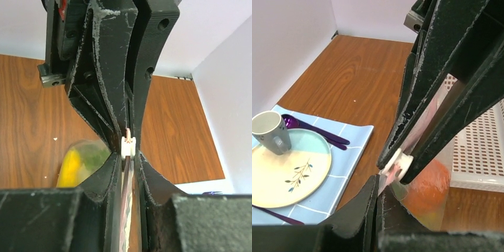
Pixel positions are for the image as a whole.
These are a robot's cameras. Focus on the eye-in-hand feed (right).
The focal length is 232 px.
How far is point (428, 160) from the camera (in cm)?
12.0
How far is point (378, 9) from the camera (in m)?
0.85
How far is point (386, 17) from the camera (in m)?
0.86
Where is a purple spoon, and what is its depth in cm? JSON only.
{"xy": [291, 122], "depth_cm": 60.0}
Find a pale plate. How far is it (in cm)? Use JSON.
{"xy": [282, 169], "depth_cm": 51.4}
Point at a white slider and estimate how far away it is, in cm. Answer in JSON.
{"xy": [399, 163], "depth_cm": 12.3}
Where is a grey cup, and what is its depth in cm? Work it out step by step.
Position in the image: (270, 131)
Opposite edges: (256, 115), (290, 148)
Size in the image = √((290 - 256)² + (148 - 115)²) = 47 px
True size ≈ 10.1 cm
Distance = focal length · true size / size in the image = 232 · 10.1 / 47 = 49.9 cm
